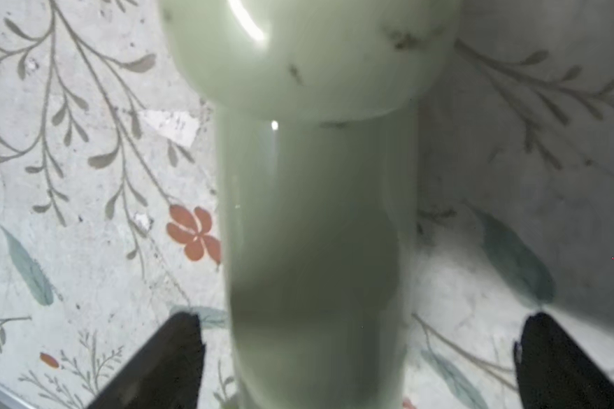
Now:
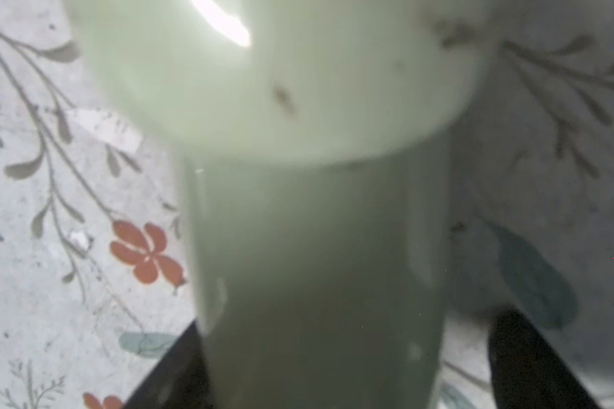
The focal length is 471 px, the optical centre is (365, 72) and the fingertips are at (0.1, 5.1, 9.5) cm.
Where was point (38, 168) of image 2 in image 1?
[114, 159]
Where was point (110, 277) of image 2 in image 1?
[165, 255]
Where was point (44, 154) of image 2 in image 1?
[119, 147]
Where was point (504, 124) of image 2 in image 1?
[482, 123]
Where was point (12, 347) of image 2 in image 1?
[82, 318]
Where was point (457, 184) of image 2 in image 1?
[446, 174]
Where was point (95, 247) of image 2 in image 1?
[154, 227]
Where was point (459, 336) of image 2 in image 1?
[452, 312]
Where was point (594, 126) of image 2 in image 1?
[555, 126]
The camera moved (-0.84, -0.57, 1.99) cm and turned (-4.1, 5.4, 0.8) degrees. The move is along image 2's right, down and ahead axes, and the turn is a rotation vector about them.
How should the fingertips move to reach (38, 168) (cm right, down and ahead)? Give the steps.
In image 1: (114, 159)
Lens distortion: small
Corrected for the turn = (114, 159) rotated by (4.1, -5.4, -0.8) degrees = (58, 132)
Shift in y = 132 - 168 = -36 px
Pixels from centre = 132 - 72 = 60 px
Depth = (focal length * move down - pixels from centre * move ahead) / shift = (471 * (-0.57) - 60 * 1.99) / (-36) = (-268.47 - 119.4) / (-36) = -387.87 / (-36) = 10.8 cm
Right of the camera = (x - centre x) * depth / focal length = (38 - 365) * 10.8 / 471 = -7.5 cm
Down from the camera = (y - centre y) * depth / focal length = (168 - 72) * 10.8 / 471 = 2.2 cm
From the fingertips = (right, down, depth) - fingertips = (-7.5, 2.2, 10.8) - (0.1, 5.1, 9.5) = (-7.6, -2.9, 1.3) cm
Is that point where the fingertips would close? no
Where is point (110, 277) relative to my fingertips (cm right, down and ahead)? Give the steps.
In image 1: (165, 255)
Lens distortion: small
Corrected for the turn = (165, 255) rotated by (4.1, -5.4, -0.8) degrees = (119, 228)
Shift in y = 228 - 277 = -49 px
Pixels from centre = 228 - 72 = 156 px
Depth = (focal length * move down - pixels from centre * move ahead) / shift = (471 * (-0.57) - 156 * 1.99) / (-49) = (-268.47 - 310.44) / (-49) = -578.91 / (-49) = 11.8 cm
Right of the camera: about -6.4 cm
Down from the camera: about 4.8 cm
From the fingertips = (right, down, depth) - fingertips = (-6.4, 4.8, 11.8) - (0.1, 5.1, 9.5) = (-6.5, -0.3, 2.3) cm
Is that point where the fingertips would close? no
